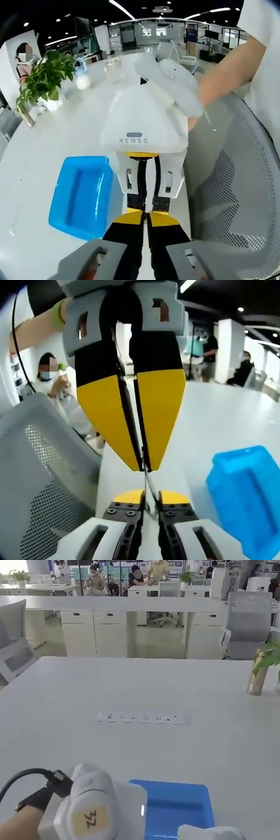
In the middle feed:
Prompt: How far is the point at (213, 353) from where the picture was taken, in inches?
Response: 71.6 in

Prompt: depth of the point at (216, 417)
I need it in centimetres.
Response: 31.8 cm

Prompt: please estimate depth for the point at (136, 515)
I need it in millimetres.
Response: 58 mm

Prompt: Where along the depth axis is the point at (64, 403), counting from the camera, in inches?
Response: 32.4 in

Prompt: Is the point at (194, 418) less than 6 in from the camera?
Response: no

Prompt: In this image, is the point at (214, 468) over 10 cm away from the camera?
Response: yes

